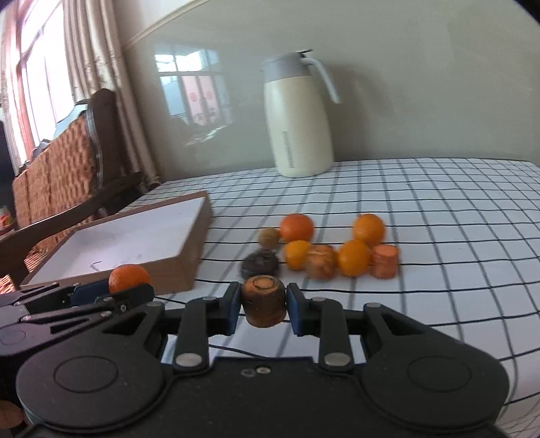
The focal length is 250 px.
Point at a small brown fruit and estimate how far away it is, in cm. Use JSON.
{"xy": [321, 260], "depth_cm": 22.5}
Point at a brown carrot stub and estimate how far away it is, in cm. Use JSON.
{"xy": [385, 254], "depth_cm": 21.3}
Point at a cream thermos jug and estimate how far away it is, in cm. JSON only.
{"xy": [299, 131], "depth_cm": 48.2}
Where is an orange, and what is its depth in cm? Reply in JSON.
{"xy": [353, 254], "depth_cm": 22.5}
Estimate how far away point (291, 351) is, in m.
0.176
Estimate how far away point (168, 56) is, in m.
0.617
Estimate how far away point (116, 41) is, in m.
0.585
